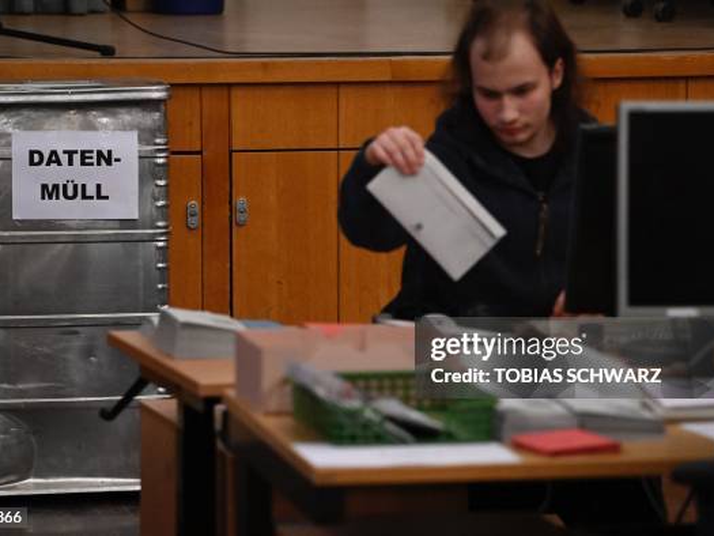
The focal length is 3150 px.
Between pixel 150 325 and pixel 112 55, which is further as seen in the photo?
pixel 112 55

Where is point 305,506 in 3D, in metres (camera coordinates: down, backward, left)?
(0.32, -4.21, 0.07)

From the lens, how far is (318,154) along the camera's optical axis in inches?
362

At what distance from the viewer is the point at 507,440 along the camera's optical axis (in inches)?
171

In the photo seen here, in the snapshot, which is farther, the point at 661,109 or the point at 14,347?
the point at 14,347

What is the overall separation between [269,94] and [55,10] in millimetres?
5262

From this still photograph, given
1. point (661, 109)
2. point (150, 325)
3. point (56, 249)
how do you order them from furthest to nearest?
point (56, 249) → point (150, 325) → point (661, 109)

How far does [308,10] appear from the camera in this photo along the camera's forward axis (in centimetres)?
1509

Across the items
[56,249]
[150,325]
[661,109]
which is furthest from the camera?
[56,249]

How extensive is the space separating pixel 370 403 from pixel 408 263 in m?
1.55

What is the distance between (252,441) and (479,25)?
1.32 m

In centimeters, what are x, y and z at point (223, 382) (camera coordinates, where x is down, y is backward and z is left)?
(19, -515, 22)

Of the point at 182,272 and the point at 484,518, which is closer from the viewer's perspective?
the point at 484,518

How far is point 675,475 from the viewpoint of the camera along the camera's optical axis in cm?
427

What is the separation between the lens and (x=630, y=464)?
425cm

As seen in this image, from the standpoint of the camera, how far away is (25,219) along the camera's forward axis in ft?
26.9

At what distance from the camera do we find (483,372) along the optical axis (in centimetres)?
492

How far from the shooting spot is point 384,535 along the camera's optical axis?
501 centimetres

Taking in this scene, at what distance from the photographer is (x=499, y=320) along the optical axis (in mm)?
5648

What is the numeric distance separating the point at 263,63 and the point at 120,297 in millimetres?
1062

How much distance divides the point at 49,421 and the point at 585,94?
270 centimetres

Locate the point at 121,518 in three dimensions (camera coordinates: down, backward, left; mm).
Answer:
(651, -8159, 610)

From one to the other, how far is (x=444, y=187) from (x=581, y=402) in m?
0.69
